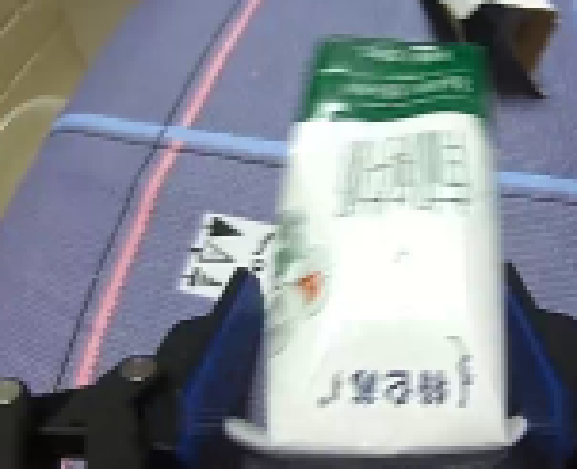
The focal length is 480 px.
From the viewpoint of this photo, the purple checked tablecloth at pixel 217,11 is 7.7 inches away.
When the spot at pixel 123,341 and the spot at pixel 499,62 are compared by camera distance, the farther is the spot at pixel 499,62.
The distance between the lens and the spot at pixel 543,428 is 2.7 inches.
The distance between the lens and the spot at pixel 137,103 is 6.9 inches.
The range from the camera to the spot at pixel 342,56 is 4.7 inches.
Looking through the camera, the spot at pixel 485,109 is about 4.1 inches away.
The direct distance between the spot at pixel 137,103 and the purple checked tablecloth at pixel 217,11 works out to 2.3 inches.
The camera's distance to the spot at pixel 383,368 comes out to 3.2 inches.
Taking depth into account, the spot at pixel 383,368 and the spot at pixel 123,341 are 3.2 inches apart.
